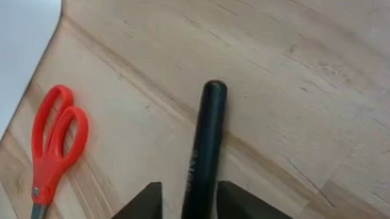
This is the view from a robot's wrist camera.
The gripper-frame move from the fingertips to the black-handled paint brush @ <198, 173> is 0.1 inches right, 0.1 inches up and 0.5 inches forward.
